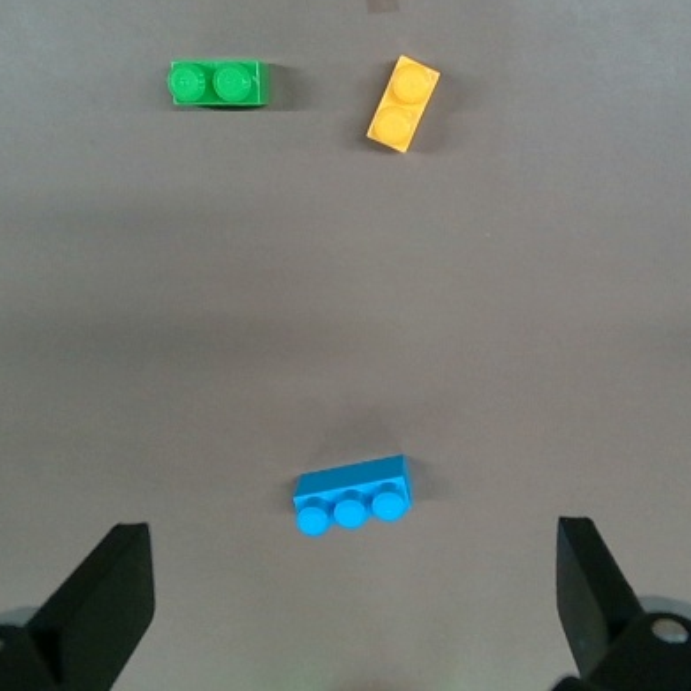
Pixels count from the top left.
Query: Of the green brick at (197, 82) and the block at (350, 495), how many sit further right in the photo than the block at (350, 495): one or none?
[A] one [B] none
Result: B
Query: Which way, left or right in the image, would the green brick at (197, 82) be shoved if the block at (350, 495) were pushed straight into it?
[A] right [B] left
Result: B
